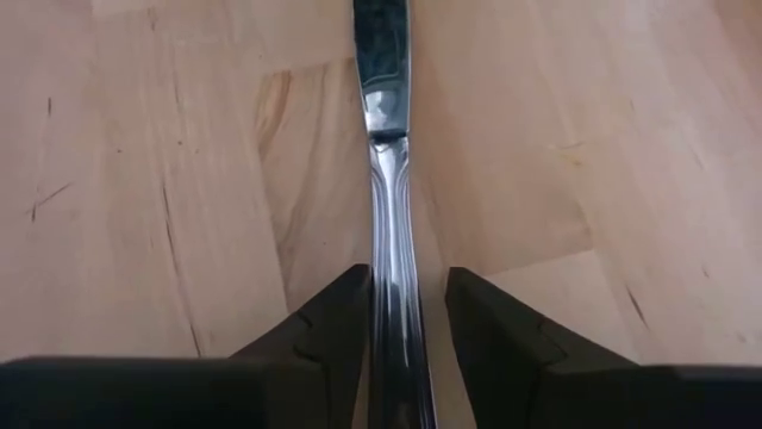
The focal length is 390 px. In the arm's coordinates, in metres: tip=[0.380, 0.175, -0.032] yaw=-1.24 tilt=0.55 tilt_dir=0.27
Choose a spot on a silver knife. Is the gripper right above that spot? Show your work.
Silver knife: pixel (400, 406)
Spot straight below the gripper: (415, 282)
Offset right in the picture ≈ -0.006 m
Offset up in the picture ≈ -0.029 m
Picture right, in the arm's axes = (cos(yaw), sin(yaw)) = (cos(-1.24), sin(-1.24)) = (0.325, -0.946)
Picture up, in the arm's axes = (-sin(yaw), cos(yaw)) = (0.946, 0.325)
Move = offset right · picture right + offset up · picture up = -0.006 · (0.325, -0.946) + (-0.029) · (0.946, 0.325) = (-0.029, -0.004) m
Target = tip + move = (0.380, 0.175) + (-0.029, -0.004) = (0.351, 0.171) m
Distance to move = √((-0.029)² + (-0.004)²) = 0.029 m
Lined up (within 0.02 m)? 0.029 ≥ 0.02, so no
